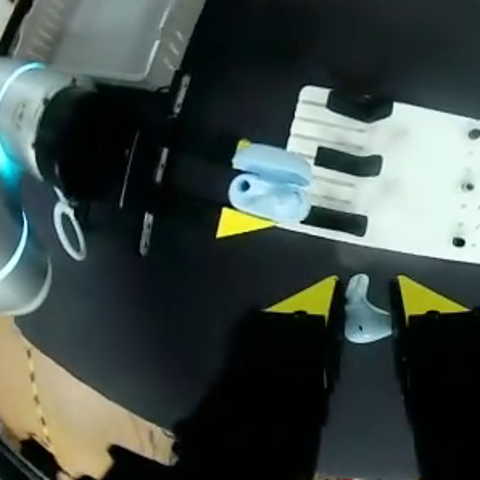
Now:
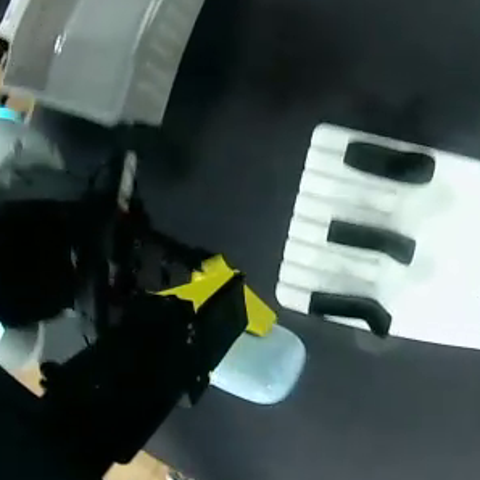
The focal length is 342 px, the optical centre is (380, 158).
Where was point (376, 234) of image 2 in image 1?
[352, 159]
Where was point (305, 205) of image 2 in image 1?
[295, 143]
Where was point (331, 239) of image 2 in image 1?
[317, 163]
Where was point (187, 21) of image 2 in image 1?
[196, 11]
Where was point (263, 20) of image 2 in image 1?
[258, 11]
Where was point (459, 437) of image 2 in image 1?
hidden
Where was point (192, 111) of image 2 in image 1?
[201, 81]
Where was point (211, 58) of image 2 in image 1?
[216, 40]
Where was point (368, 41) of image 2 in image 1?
[340, 25]
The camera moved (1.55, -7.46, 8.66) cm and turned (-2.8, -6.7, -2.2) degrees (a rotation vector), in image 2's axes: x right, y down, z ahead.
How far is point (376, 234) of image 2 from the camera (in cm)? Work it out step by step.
Same point in image 1: (352, 159)
Lens distortion: small
With the camera's turn undone = (352, 159) rotated by (2.8, 6.7, 2.2) degrees = (392, 142)
Shift in y = 142 - 234 = -92 px
Pixels from centre = 142 - 158 = -16 px
Depth = (focal length * move down - pixels from centre * move ahead) / shift = (342 * (-7.46) - (-16) * 8.66) / (-92) = (-2551.32 - (-138.56)) / (-92) = -2412.76 / (-92) = 26.2 cm
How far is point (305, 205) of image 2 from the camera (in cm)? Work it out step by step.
Same point in image 1: (295, 143)
Lens distortion: small
With the camera's turn undone = (295, 143) rotated by (2.8, 6.7, 2.2) degrees = (337, 124)
Shift in y = 124 - 205 = -81 px
Pixels from centre = 124 - 158 = -34 px
Depth = (focal length * move down - pixels from centre * move ahead) / shift = (342 * (-7.46) - (-34) * 8.66) / (-81) = (-2551.32 - (-294.44)) / (-81) = -2256.88 / (-81) = 27.9 cm
